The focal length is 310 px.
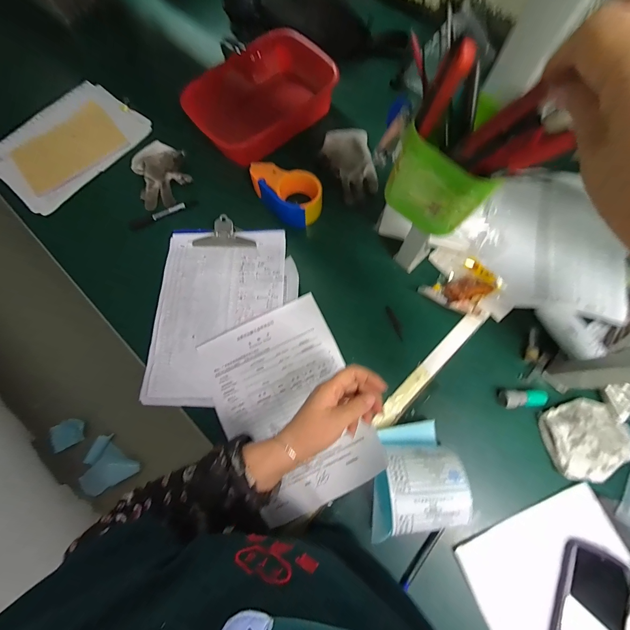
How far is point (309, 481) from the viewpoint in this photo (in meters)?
0.457

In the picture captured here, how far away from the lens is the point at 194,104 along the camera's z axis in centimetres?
61.0

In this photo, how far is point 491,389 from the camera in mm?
485

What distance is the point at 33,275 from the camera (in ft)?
4.419

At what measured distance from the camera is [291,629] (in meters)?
0.174

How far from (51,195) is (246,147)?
44.4 centimetres

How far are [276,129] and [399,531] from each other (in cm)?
66.4

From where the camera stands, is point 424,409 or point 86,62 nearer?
point 424,409

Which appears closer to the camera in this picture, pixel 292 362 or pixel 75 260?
pixel 292 362

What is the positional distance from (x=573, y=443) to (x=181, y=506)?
528 mm

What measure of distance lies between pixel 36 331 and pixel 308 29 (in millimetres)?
1747

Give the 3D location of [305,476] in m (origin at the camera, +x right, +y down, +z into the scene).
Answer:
(-0.014, 0.239, 0.460)

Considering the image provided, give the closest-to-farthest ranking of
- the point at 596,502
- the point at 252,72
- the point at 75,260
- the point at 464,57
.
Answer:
the point at 464,57, the point at 596,502, the point at 75,260, the point at 252,72

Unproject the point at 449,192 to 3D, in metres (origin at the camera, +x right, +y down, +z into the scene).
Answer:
(0.110, -0.100, 0.254)

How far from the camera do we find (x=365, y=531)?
0.441 meters

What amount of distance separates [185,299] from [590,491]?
0.689 metres

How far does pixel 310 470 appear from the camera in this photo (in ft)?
1.517

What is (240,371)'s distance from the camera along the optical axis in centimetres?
49.7

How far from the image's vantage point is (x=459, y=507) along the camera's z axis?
1.289ft

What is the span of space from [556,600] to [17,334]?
2.072 meters

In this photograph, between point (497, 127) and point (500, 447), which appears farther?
point (500, 447)

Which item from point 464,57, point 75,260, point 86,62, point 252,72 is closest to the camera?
point 464,57

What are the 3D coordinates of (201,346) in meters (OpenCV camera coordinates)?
(-0.191, 0.052, 0.519)
